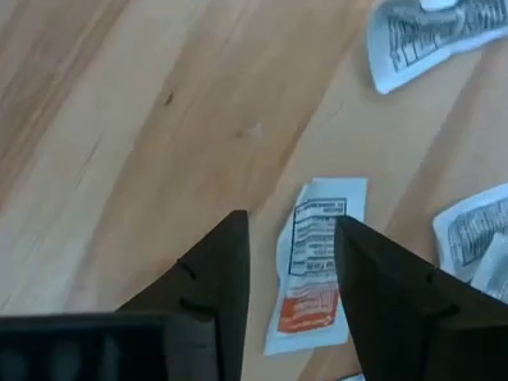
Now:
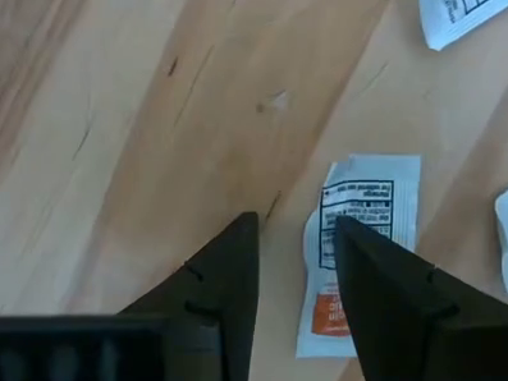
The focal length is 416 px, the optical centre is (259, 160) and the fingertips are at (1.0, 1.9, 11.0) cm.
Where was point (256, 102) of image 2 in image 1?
[236, 130]
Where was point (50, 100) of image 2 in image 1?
[66, 122]
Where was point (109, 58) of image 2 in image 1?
[117, 90]
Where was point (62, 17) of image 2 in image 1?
[81, 57]
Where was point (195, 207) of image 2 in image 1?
[182, 216]
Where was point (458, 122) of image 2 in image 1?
[402, 153]
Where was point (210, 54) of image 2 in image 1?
[201, 89]
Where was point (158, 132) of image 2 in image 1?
[154, 151]
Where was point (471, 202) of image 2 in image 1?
[413, 220]
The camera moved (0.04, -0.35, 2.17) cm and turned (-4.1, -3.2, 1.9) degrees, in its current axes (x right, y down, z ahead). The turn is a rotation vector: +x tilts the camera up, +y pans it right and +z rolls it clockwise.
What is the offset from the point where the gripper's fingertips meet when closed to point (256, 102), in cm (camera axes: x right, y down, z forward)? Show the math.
In image 1: (236, 130)
Lens distortion: small
Corrected for the turn = (236, 130) rotated by (4.1, 3.2, -1.9) degrees = (258, 100)
Parallax in x = 258 − 256 = 2 px, too small to triangulate
Estimated depth ≈ 10.2 cm
Right of the camera = (x − centre x) × depth ÷ focal length = (256 − 259) × 10.2 ÷ 416 = -0.1 cm
Down from the camera = (y − centre y) × depth ÷ focal length = (102 − 160) × 10.2 ÷ 416 = -1.4 cm
Offset = (right, down, depth) − fingertips = (-0.1, -1.4, 10.2) − (1.0, 1.9, 11.0) = (-1.1, -3.3, -0.8) cm
If I closed now, would that point be between the fingertips? no
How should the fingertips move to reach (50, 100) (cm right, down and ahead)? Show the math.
In image 1: (66, 122)
Lens distortion: small
Corrected for the turn = (66, 122) rotated by (4.1, 3.2, -1.9) degrees = (90, 99)
Parallax in x = 90 − 50 = 40 px
Pixels from centre = 90 − 259 = -169 px
Depth = (focal length × move right − pixels from centre × move ahead) ÷ parallax = (416 × 0.04 − (-169) × 2.17) ÷ 40 = (16.64 − (-366.73)) ÷ 40 = 383.37 ÷ 40 = 9.6 cm
Right of the camera = (x − centre x) × depth ÷ focal length = (50 − 259) × 9.6 ÷ 416 = -4.8 cm
Down from the camera = (y − centre y) × depth ÷ focal length = (100 − 160) × 9.6 ÷ 416 = -1.4 cm
Offset = (right, down, depth) − fingertips = (-4.8, -1.4, 9.6) − (1.0, 1.9, 11.0) = (-5.8, -3.3, -1.4) cm
If I closed now, would that point be between the fingertips? no
